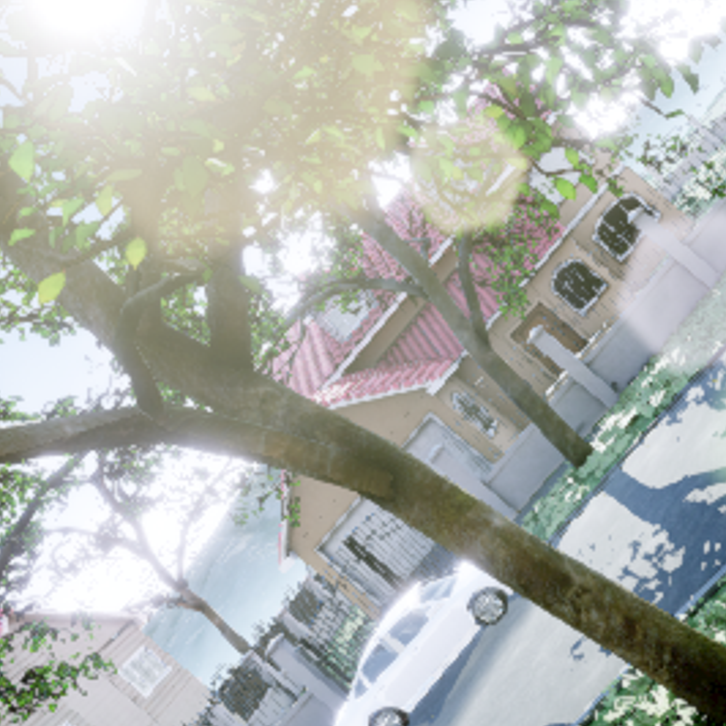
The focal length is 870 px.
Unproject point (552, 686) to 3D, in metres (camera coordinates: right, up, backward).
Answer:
(2.45, -3.96, -11.36)

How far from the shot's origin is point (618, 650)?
6773mm

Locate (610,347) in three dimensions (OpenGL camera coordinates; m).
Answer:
(5.84, 0.33, -20.09)

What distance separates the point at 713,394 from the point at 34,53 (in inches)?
497

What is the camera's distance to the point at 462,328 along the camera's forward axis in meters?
18.1

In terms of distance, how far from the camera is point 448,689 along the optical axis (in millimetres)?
16149

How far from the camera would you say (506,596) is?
16120mm

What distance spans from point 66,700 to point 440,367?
54.6 feet

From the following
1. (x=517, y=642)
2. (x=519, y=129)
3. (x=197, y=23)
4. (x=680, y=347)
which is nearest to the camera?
(x=197, y=23)

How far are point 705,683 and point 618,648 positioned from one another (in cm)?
70

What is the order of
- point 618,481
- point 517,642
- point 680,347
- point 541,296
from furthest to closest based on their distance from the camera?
point 541,296 > point 680,347 > point 618,481 > point 517,642

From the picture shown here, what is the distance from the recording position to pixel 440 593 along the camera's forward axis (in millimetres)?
17934

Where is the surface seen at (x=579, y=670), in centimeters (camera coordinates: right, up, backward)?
(267, -364, -1086)

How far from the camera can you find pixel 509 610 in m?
16.1

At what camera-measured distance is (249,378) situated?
22.9ft

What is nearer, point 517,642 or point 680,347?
point 517,642

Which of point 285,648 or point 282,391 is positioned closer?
point 282,391

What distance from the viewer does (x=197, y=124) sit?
9.77 feet

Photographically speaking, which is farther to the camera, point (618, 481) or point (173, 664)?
point (173, 664)

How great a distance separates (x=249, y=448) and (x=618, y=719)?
15.2ft

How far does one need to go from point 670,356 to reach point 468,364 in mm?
11794

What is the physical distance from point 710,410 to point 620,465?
3229mm

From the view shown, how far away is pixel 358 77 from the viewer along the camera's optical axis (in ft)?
13.9
